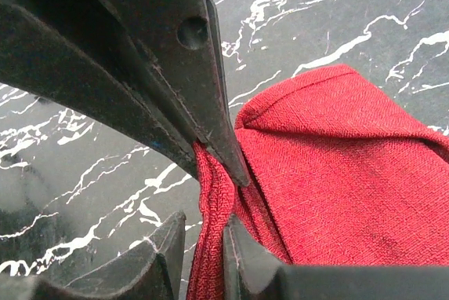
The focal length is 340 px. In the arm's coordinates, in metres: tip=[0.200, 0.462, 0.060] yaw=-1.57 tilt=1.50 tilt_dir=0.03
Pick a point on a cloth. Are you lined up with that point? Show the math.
Cloth: at (362, 195)
Where the gripper would land, going straight down: (200, 219)
Error right in the picture ~ 0.070 m
Error up in the picture ~ 0.015 m
Picture right, in the arm's axes = (cos(yaw), sin(yaw)) = (cos(-1.57), sin(-1.57)) = (0.001, -1.000)
Picture up, in the arm's axes = (-sin(yaw), cos(yaw)) = (1.000, 0.001)
Move = error right * picture right + error up * picture up = 0.070 * (0.001, -1.000) + 0.015 * (1.000, 0.001) = (0.015, -0.070) m
New position = tip + move = (0.200, 0.462) + (0.015, -0.070) = (0.215, 0.392) m
Length of the move = sqrt(0.015**2 + (-0.070)**2) = 0.072 m
Lined up (within 0.02 m)? 0.072 >= 0.02, so no
